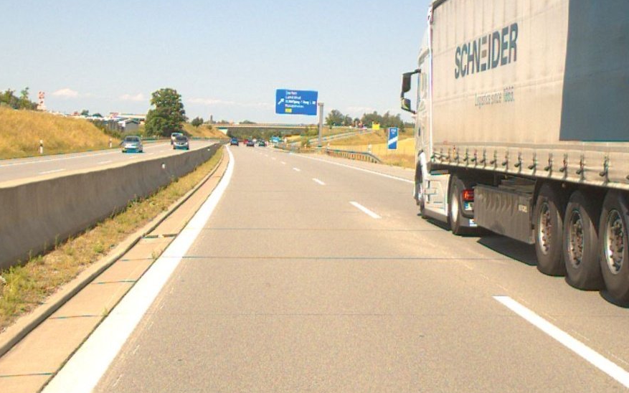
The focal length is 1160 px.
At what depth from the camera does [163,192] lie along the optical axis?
30162 mm

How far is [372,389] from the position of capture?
721cm

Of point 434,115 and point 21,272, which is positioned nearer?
point 21,272

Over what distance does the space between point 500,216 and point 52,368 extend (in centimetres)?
937

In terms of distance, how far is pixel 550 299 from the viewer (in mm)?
11399

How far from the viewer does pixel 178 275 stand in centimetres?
1314

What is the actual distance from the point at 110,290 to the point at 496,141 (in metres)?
6.49

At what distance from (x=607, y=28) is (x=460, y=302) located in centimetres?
294

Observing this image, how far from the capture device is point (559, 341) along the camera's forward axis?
9.02 meters

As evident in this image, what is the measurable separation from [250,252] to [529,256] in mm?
3781

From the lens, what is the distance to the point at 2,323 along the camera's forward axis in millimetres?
9353

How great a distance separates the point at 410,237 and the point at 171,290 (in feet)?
23.9

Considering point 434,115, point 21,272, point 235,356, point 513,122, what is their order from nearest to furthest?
1. point 235,356
2. point 21,272
3. point 513,122
4. point 434,115

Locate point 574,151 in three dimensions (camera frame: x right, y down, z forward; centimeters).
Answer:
(276, -46, 1235)

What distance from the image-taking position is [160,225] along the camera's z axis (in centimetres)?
2133

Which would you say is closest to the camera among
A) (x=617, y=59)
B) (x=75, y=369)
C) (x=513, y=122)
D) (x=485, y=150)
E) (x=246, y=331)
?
(x=75, y=369)

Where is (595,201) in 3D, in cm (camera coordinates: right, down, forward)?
(296, 5, 1224)

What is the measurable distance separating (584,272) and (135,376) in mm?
6262

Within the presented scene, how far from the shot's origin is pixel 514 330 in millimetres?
9562

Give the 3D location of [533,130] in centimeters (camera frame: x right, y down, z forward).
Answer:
(265, -76, 1408)

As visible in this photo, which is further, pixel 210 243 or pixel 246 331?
pixel 210 243

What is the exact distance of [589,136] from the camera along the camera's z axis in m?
11.9

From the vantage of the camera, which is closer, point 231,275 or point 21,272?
point 21,272
